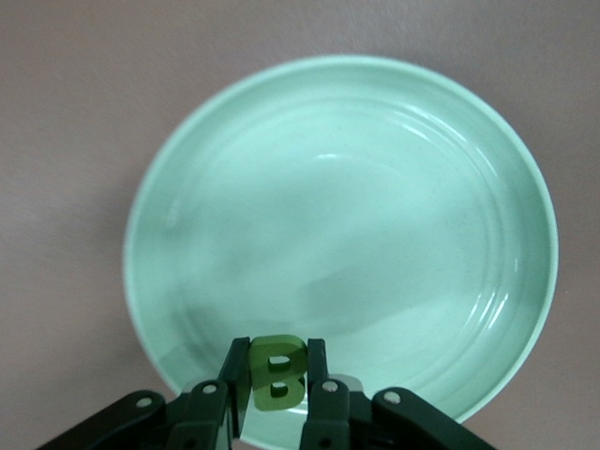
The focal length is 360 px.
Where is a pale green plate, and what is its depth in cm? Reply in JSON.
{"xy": [355, 215], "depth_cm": 18.1}
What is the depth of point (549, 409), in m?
0.214
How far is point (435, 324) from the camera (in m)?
0.195
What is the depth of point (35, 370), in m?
0.207
